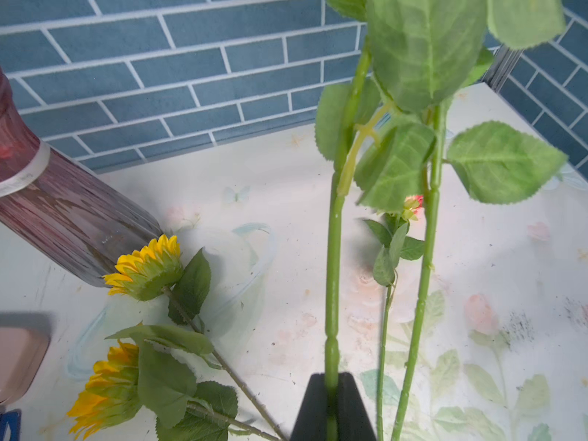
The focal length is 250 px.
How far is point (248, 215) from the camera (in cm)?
37.3
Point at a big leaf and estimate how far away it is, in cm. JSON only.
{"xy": [425, 42], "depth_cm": 6.9}
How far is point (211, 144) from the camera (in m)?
0.45
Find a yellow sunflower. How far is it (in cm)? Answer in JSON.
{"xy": [151, 268], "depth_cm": 27.7}
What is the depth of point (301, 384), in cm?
27.8
